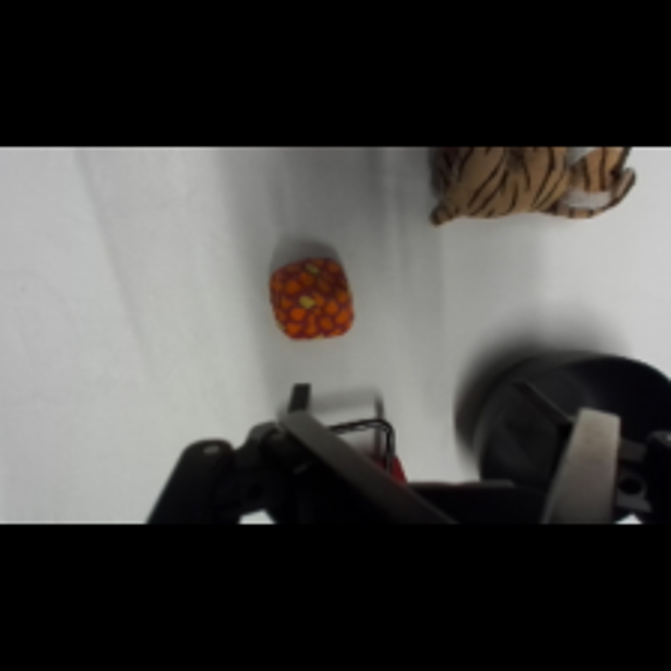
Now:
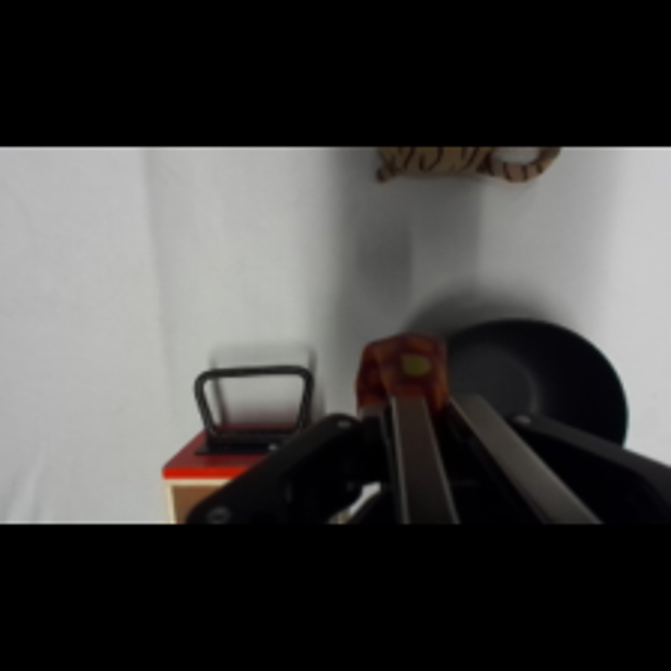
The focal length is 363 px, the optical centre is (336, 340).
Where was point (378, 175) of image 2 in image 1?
[434, 217]
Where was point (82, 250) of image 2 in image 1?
[128, 328]
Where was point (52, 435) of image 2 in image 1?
[125, 507]
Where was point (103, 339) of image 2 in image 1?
[164, 412]
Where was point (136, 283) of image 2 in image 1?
[192, 353]
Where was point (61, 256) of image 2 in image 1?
[106, 336]
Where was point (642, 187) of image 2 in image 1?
out of view
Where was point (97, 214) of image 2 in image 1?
[139, 289]
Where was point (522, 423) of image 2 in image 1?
on the gripper
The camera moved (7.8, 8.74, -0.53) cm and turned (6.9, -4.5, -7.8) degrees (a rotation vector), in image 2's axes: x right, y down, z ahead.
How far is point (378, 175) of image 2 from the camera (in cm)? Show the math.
Same point in image 1: (434, 217)
Lens distortion: small
Without the rotation = (434, 217) rotated by (-6.9, 4.5, 7.8) degrees = (475, 278)
Parallax in y = 278 - 175 = 103 px
Pixels from centre = 278 - 340 = -62 px
Depth = (focal length × move down - pixels from centre × move ahead) / parallax = (363 × 8.74 - (-62) × (-0.53)) / 103 = (3172.62 - 32.86) / 103 = 3139.76 / 103 = 30.5 cm
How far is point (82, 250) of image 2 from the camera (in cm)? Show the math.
Same point in image 1: (128, 328)
Lens distortion: small
Without the rotation = (128, 328) rotated by (-6.9, 4.5, 7.8) degrees = (165, 346)
Parallax in y = 346 - 250 = 96 px
Pixels from centre = 346 - 340 = 6 px
Depth = (focal length × move down - pixels from centre × move ahead) / parallax = (363 × 8.74 - 6 × (-0.53)) / 96 = (3172.62 - (-3.18)) / 96 = 3175.8 / 96 = 33.1 cm
